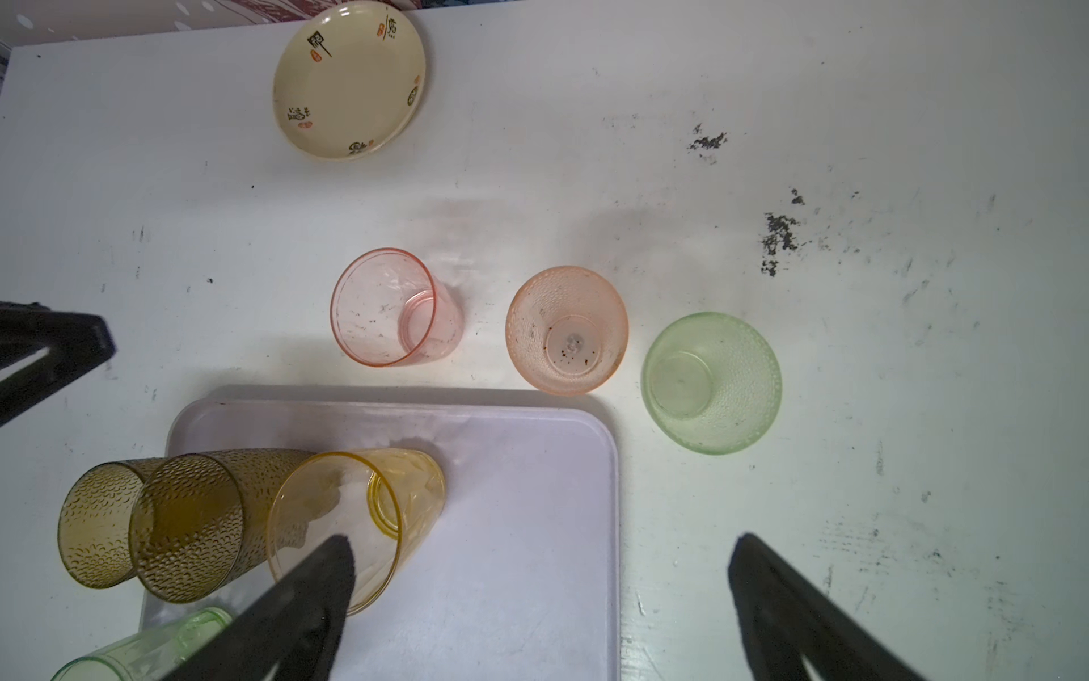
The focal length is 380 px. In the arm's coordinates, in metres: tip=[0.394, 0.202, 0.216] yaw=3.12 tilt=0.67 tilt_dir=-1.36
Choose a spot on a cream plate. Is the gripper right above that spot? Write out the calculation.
Cream plate: at (353, 64)
Going straight down, the gripper lands at: (589, 461)
Gap right in the picture: about -0.221 m
Gap up in the picture: about 0.338 m
Picture right, in the arm's axes = (cos(yaw), sin(yaw)) = (cos(3.12), sin(3.12)) = (-1.000, 0.022)
Picture up, in the arm's axes = (-sin(yaw), cos(yaw)) = (-0.022, -1.000)
Move = gap right * picture right + gap up * picture up = -0.221 * (-1.000, 0.022) + 0.338 * (-0.022, -1.000) = (0.214, -0.343) m
Goal = tip + move = (0.394, 0.202) + (0.214, -0.343) = (0.608, -0.141) m
Length of the move = sqrt(0.214^2 + (-0.343)^2) = 0.404 m
Lined up (within 0.02 m)? 0.404 >= 0.02, so no
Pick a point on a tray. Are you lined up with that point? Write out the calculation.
Tray: at (497, 604)
Going straight down, the gripper lands at: (589, 461)
Gap right in the picture: about -0.069 m
Gap up in the picture: about -0.098 m
Picture right, in the arm's axes = (cos(yaw), sin(yaw)) = (cos(3.12), sin(3.12)) = (-1.000, 0.022)
Picture up, in the arm's axes = (-sin(yaw), cos(yaw)) = (-0.022, -1.000)
Move = gap right * picture right + gap up * picture up = -0.069 * (-1.000, 0.022) + (-0.098) * (-0.022, -1.000) = (0.071, 0.096) m
Goal = tip + move = (0.394, 0.202) + (0.071, 0.096) = (0.465, 0.298) m
Length of the move = sqrt(0.071^2 + 0.096^2) = 0.119 m
Lined up (within 0.02 m)? 0.119 >= 0.02, so no
